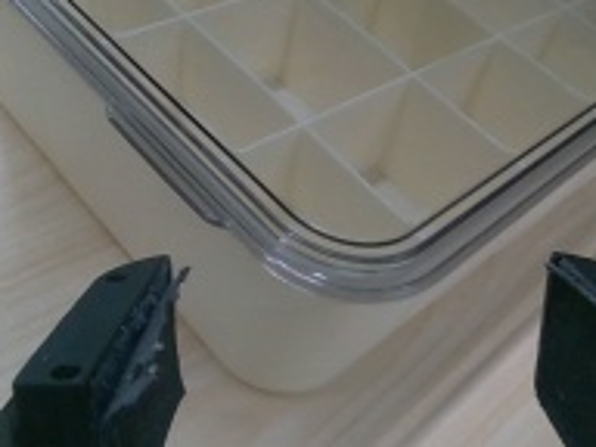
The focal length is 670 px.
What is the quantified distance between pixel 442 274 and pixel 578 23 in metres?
0.218

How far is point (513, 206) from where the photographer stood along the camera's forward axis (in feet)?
0.555

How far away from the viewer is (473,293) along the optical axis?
25.5cm

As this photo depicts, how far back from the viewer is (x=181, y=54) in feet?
0.811

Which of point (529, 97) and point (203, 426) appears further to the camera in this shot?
point (529, 97)

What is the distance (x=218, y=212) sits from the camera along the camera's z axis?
0.145 m

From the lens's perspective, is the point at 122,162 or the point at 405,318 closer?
the point at 122,162

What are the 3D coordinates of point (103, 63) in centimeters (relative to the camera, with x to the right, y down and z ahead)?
(-4.7, -3.9, 16.5)

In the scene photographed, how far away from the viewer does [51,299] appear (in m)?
0.212

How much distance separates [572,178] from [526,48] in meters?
0.149

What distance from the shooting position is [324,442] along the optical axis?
7.98 inches

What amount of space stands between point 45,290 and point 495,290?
0.163 meters

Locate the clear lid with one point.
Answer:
(504, 76)

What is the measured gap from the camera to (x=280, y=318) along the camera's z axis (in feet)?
0.558

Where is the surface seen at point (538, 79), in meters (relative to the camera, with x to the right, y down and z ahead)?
(0.098, -0.058, 0.277)

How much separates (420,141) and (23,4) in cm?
14.6

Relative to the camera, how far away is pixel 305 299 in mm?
158

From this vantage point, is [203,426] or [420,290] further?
[203,426]
